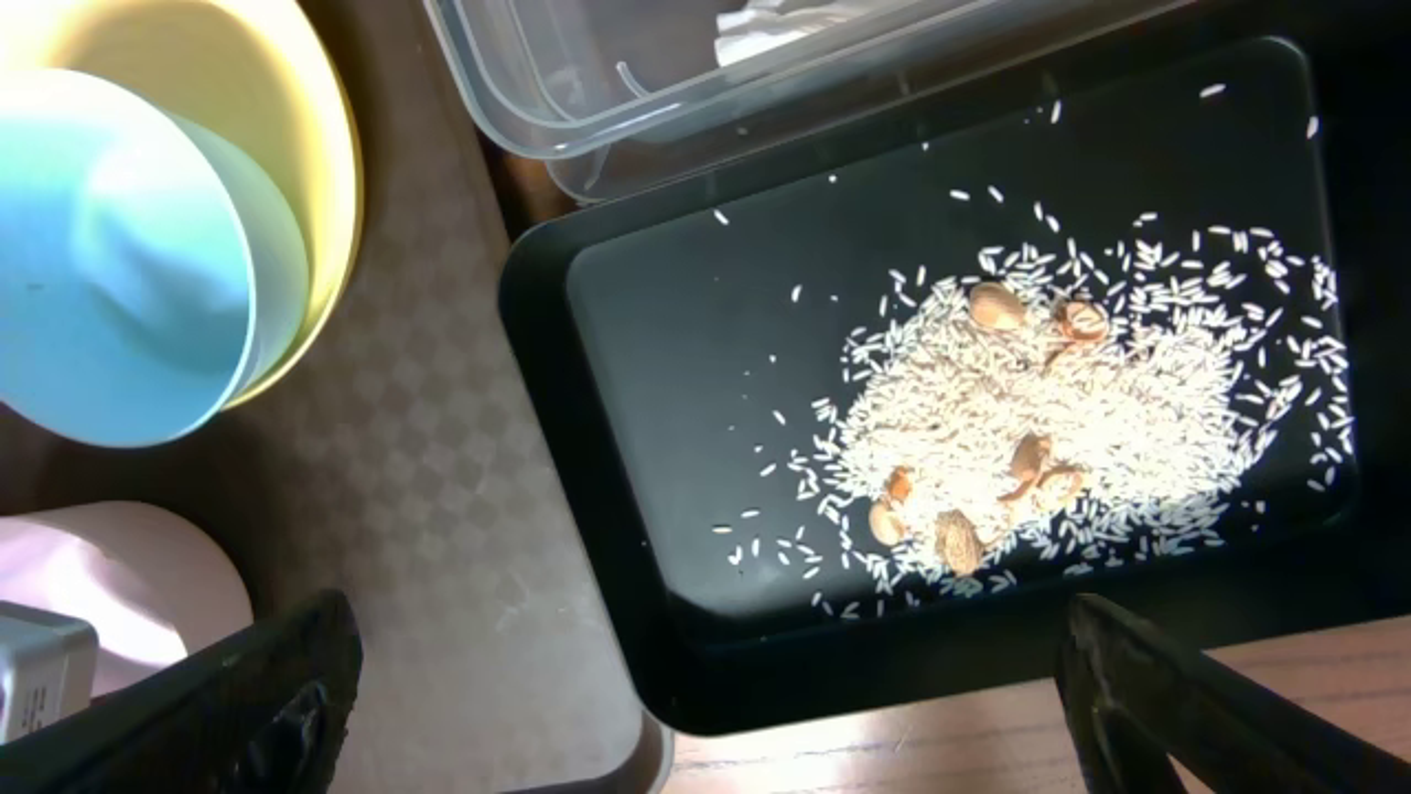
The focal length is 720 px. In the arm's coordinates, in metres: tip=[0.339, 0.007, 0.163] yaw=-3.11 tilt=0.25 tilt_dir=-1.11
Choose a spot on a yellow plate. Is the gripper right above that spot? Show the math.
Yellow plate: at (223, 58)
Spot straight below the gripper: (750, 396)
Gap right in the picture ≈ -0.189 m
Gap up in the picture ≈ 0.118 m
Picture right, in the arm's axes = (cos(yaw), sin(yaw)) = (cos(-3.11), sin(-3.11)) = (-1.000, -0.032)
Picture up, in the arm's axes = (-sin(yaw), cos(yaw)) = (0.032, -1.000)
Move = gap right × picture right + gap up × picture up = -0.189 × (-1.000, -0.032) + 0.118 × (0.032, -1.000) = (0.193, -0.112) m
Target = tip + move = (0.339, 0.007) + (0.193, -0.112) = (0.532, -0.105) m
Distance to move = √(0.193² + (-0.112)²) = 0.223 m
Lined up (within 0.02 m)? 0.223 ≥ 0.02, so no
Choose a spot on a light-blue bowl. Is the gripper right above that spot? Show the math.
Light-blue bowl: at (155, 287)
Spot straight below the gripper: (750, 396)
Gap right in the picture ≈ -0.231 m
Gap up in the picture ≈ 0.037 m
Picture right, in the arm's axes = (cos(yaw), sin(yaw)) = (cos(-3.11), sin(-3.11)) = (-1.000, -0.032)
Picture up, in the arm's axes = (-sin(yaw), cos(yaw)) = (0.032, -1.000)
Move = gap right × picture right + gap up × picture up = -0.231 × (-1.000, -0.032) + 0.037 × (0.032, -1.000) = (0.232, -0.030) m
Target = tip + move = (0.339, 0.007) + (0.232, -0.030) = (0.571, -0.023) m
Distance to move = √(0.232² + (-0.030)²) = 0.234 m
Lined up (within 0.02 m)? 0.234 ≥ 0.02, so no
